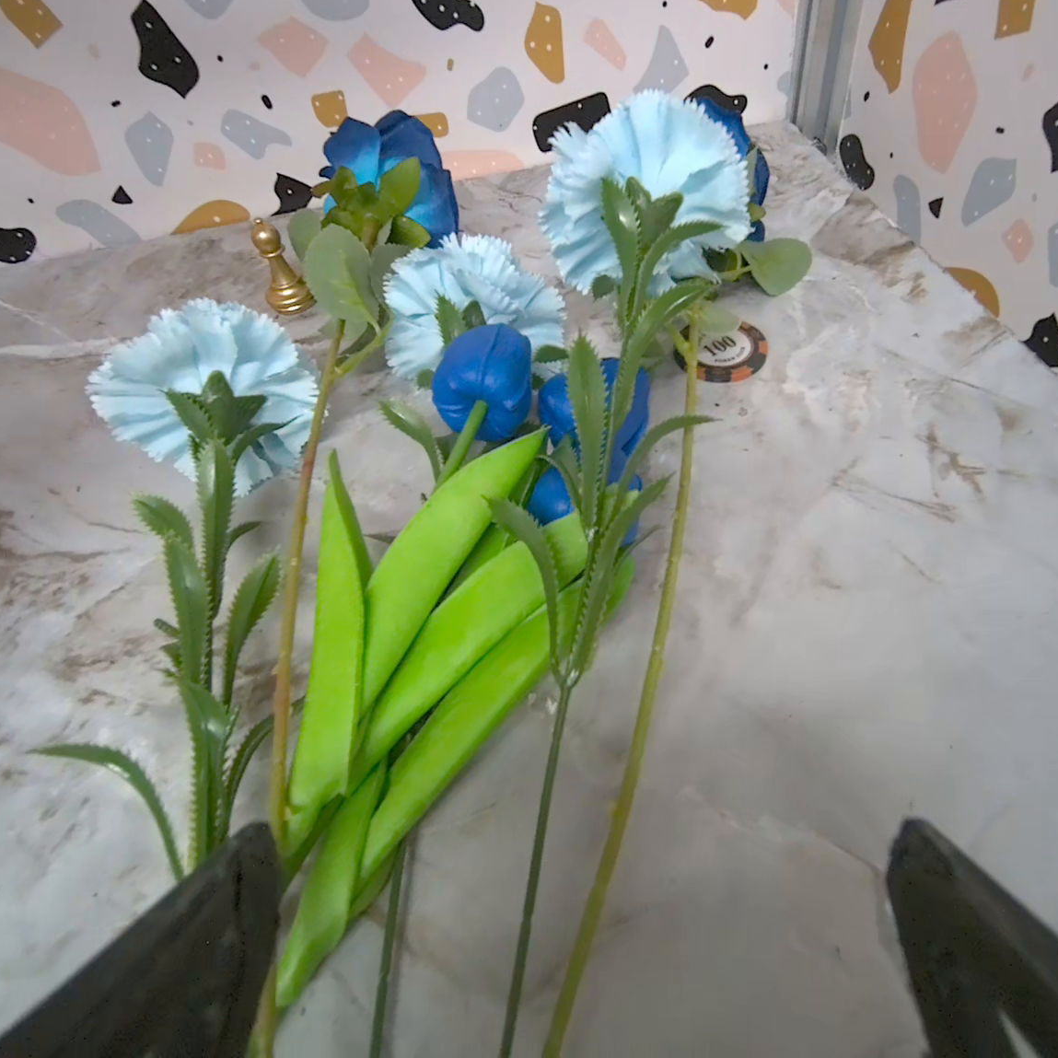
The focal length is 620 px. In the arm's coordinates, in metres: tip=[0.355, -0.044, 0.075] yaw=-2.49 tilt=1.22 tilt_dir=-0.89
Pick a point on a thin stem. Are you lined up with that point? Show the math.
Thin stem: pixel (609, 864)
Going straight down, the gripper lands at: (614, 943)
Error right in the image: about -0.001 m
Error up in the image: about 0.016 m
Image right, in the arm's axes = (cos(yaw), sin(yaw)) = (cos(-2.49), sin(-2.49)) = (-0.795, -0.606)
Image up, in the arm's axes = (-sin(yaw), cos(yaw)) = (0.606, -0.795)
Move = error right * image right + error up * image up = -0.001 * (-0.795, -0.606) + 0.016 * (0.606, -0.795) = (0.010, -0.012) m
New position = tip + move = (0.355, -0.044) + (0.010, -0.012) = (0.365, -0.056) m
Distance to move = sqrt(0.010^2 + (-0.012)^2) = 0.016 m
Lined up (within 0.02 m)? 0.016 < 0.02, so yes
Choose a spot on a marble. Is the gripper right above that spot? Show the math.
Marble: pixel (977, 637)
Going straight down, the gripper lands at: (614, 943)
Error right in the image: about 0.106 m
Error up in the image: about 0.068 m
Image right, in the arm's axes = (cos(yaw), sin(yaw)) = (cos(-2.49), sin(-2.49)) = (-0.795, -0.606)
Image up, in the arm's axes = (-sin(yaw), cos(yaw)) = (0.606, -0.795)
Move = error right * image right + error up * image up = 0.106 * (-0.795, -0.606) + 0.068 * (0.606, -0.795) = (-0.043, -0.118) m
New position = tip + move = (0.355, -0.044) + (-0.043, -0.118) = (0.312, -0.162) m
Distance to move = sqrt((-0.043)^2 + (-0.118)^2) = 0.126 m
Lined up (within 0.02 m)? 0.126 >= 0.02, so no
